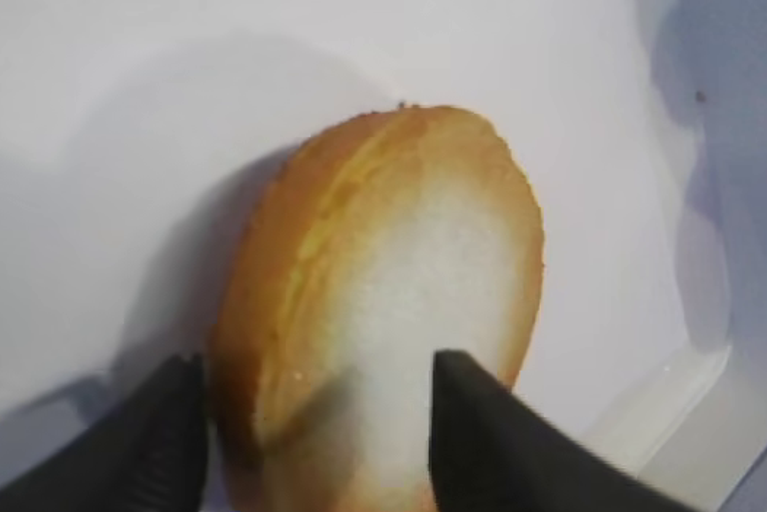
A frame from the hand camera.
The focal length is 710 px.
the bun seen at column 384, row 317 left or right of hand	Right
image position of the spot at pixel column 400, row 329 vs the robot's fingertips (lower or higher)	Higher
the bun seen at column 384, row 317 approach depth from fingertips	1 cm
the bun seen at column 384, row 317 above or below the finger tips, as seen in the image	Above
